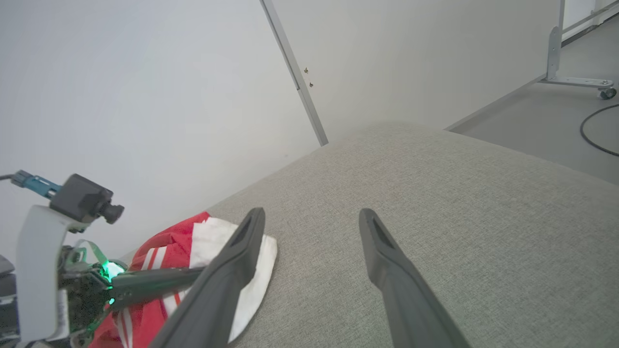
Taking depth into account, what's the distance between the pale wall at (x=145, y=97) and the spot at pixel (x=552, y=247) in centimetres? Just the number.
=> 65.8
Under 90 cm from the camera, the pale wall at (x=145, y=97)?
=> yep
Of the two, the spot at pixel (x=552, y=285) and the spot at pixel (x=62, y=14), which one is farther back?
=> spot at pixel (x=62, y=14)
How far off is the spot at pixel (x=136, y=335) from whoever took this picture in centimetres? Just the number.
=> 18.8
Relative to the camera, is the spot at pixel (x=552, y=247) nearer than the spot at pixel (x=47, y=123)?
=> yep
